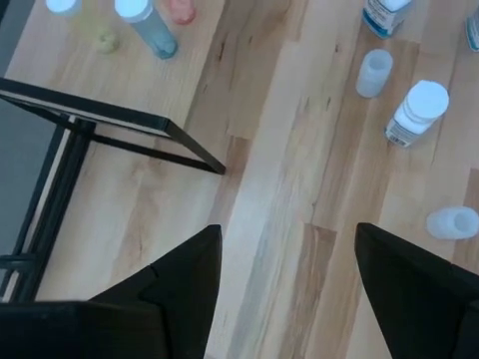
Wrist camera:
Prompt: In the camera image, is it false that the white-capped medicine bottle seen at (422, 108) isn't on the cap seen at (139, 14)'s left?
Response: No.

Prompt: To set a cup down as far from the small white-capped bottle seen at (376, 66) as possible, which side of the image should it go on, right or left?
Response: Left.

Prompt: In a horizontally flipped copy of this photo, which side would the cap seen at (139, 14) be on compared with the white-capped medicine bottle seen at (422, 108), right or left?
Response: Right.

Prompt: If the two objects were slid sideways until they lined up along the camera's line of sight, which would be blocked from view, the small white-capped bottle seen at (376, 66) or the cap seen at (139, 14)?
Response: The small white-capped bottle.

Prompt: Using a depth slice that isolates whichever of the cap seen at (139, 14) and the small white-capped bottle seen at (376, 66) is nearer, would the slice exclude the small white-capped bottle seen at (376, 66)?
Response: Yes.

